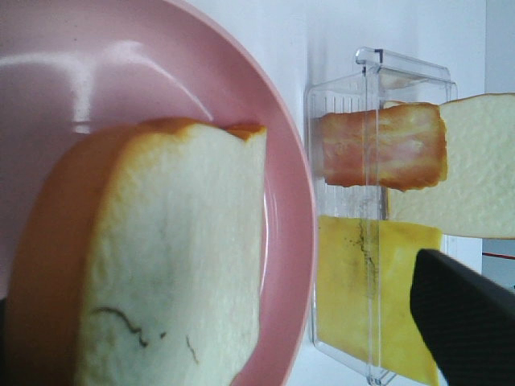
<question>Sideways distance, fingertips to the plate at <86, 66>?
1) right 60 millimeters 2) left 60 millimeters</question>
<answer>2</answer>
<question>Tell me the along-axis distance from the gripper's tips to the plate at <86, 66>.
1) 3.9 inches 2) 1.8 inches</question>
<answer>2</answer>
